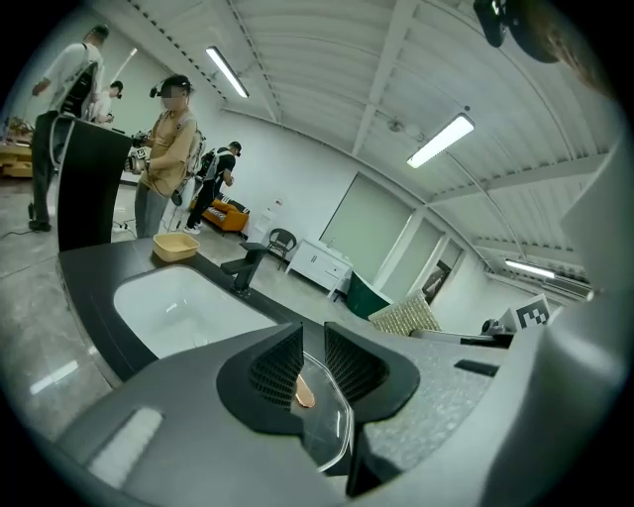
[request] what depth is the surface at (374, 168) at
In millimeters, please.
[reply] The depth is 2821 millimeters.
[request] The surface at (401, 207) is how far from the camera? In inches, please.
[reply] Around 124.2 inches.
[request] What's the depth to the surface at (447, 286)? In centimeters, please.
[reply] Roughly 323.4 centimeters.
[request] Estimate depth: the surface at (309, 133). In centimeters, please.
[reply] Close to 282.9 centimeters.
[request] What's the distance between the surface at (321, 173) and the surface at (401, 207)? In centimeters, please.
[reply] Roughly 201.9 centimeters in a straight line.
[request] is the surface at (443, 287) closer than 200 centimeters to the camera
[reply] no
